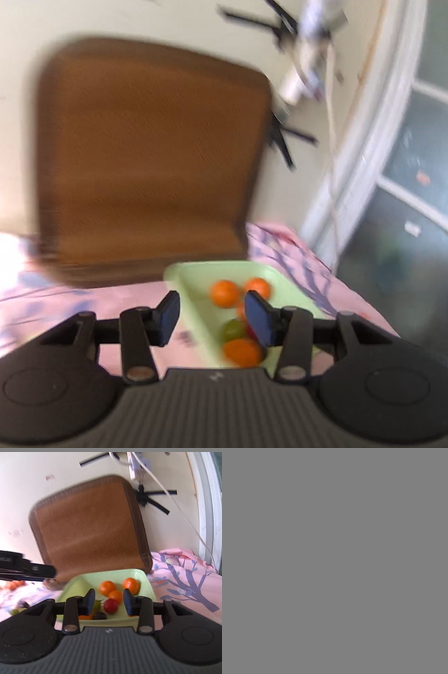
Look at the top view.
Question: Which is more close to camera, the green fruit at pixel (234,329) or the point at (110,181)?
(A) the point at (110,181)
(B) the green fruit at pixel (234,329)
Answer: B

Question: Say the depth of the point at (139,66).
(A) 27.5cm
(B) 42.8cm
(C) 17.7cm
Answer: A

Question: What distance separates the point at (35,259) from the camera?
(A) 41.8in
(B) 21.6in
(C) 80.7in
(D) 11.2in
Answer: D

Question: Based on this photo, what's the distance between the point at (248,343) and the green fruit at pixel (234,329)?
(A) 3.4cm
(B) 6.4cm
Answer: A

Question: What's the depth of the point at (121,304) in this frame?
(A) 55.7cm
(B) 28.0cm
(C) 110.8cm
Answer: B

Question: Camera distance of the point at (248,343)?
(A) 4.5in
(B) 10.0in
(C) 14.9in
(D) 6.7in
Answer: B

